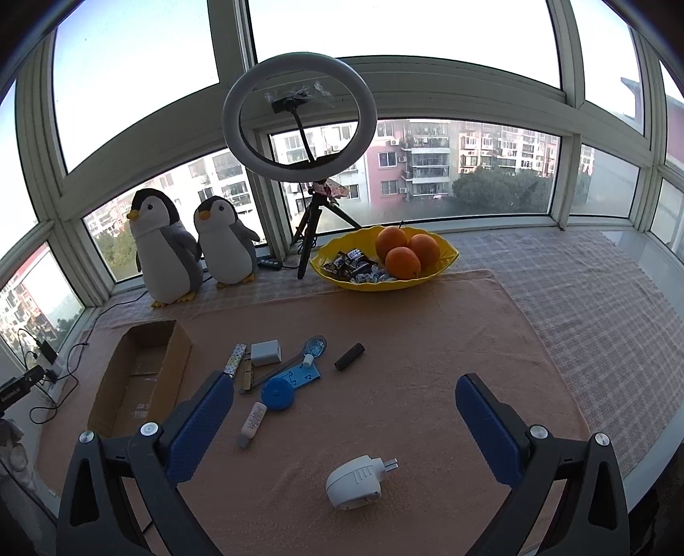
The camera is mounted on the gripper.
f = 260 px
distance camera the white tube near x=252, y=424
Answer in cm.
Approximately 32.0 cm
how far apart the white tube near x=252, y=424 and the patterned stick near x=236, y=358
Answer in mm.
Approximately 137 mm
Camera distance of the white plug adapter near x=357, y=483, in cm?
Approximately 22.0 cm
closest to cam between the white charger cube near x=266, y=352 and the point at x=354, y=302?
The white charger cube near x=266, y=352
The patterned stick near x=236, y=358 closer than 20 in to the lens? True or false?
True
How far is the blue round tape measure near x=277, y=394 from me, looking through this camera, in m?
Approximately 0.355 m
